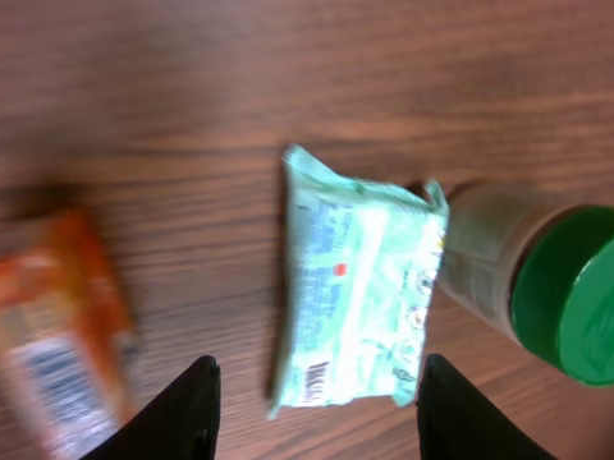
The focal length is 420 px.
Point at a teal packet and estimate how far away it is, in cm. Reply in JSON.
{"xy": [365, 228], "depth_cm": 17.2}
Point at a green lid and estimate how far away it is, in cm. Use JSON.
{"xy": [603, 291], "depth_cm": 14.6}
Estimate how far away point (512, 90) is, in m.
0.205
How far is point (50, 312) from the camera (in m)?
0.121
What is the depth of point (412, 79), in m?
0.188
